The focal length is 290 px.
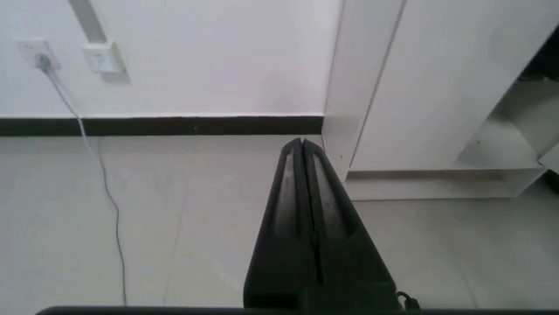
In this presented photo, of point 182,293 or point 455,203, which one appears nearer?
point 182,293

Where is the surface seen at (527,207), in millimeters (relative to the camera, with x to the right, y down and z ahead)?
(775, 144, 866)

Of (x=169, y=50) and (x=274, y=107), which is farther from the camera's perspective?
(x=274, y=107)

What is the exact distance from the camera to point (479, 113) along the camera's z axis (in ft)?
1.997

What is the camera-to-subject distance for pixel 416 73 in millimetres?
523

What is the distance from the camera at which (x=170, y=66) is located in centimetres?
80.0

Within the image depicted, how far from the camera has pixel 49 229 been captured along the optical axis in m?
0.745

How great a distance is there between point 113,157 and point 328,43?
741mm

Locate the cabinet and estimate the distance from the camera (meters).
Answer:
(419, 87), 0.547 meters

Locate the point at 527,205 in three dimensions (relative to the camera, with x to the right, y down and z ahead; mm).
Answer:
(782, 137, 873)

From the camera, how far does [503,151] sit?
30.79 inches

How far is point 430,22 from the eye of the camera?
0.454 m

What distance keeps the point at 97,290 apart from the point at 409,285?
74.7cm

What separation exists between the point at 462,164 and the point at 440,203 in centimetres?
16.3

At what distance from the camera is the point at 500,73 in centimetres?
53.7

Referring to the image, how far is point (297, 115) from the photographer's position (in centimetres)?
94.7

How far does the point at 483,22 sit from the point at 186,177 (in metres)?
0.792

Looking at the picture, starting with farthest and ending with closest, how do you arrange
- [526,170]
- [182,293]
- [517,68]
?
1. [526,170]
2. [182,293]
3. [517,68]
